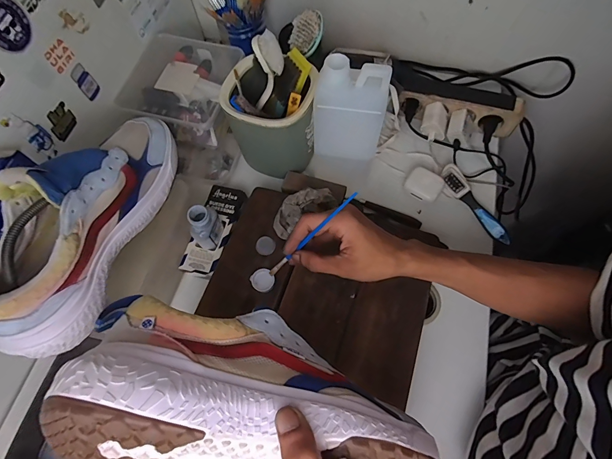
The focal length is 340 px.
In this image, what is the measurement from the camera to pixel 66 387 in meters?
0.196

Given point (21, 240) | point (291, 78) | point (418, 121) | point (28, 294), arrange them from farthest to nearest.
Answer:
point (418, 121)
point (291, 78)
point (21, 240)
point (28, 294)

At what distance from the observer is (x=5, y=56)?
1.161 ft

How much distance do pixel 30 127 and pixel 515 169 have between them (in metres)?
0.934

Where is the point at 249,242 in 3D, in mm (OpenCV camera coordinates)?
(-82, 19, 490)

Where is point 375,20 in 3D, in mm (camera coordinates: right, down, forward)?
(126, -378, 612)

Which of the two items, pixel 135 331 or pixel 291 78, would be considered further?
pixel 291 78

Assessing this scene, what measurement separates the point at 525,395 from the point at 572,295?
12.0 cm

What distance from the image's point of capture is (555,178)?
978mm

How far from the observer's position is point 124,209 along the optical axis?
38.6cm

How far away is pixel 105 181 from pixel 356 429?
0.336m

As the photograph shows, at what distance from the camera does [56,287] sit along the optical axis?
0.326m

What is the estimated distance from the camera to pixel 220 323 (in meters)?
0.267

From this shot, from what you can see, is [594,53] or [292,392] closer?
[292,392]

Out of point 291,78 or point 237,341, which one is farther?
point 291,78

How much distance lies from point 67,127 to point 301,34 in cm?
33.0

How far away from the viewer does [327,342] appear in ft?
1.372

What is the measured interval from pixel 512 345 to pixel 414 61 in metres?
0.533

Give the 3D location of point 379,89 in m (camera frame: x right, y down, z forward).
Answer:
(0.084, -0.161, 0.390)

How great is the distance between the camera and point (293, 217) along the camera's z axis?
0.465 m

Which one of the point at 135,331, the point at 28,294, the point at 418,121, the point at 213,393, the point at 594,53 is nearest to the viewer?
the point at 213,393

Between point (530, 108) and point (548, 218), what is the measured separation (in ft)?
1.247

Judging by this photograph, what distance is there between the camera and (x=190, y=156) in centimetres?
56.4
